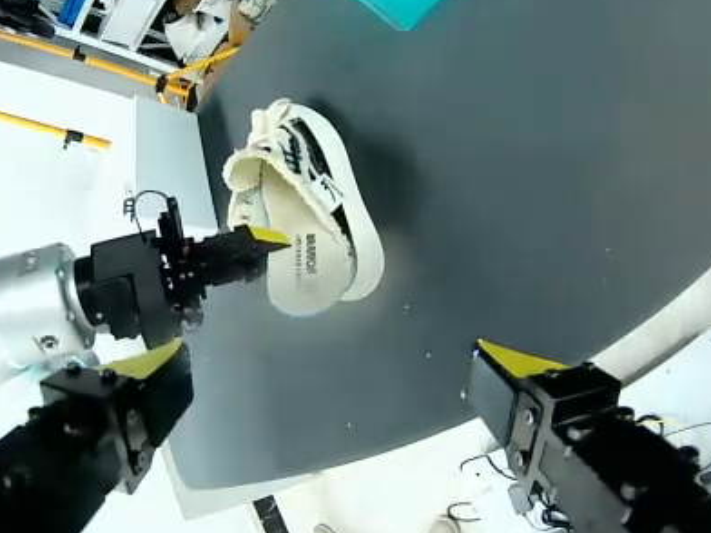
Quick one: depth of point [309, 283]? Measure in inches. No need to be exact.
13
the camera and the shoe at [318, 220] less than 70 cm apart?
yes
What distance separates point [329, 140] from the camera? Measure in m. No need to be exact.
0.40
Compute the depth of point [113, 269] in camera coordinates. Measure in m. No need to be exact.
0.25
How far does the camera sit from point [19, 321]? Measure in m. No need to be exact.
0.21
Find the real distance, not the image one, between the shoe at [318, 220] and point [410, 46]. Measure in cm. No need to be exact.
22
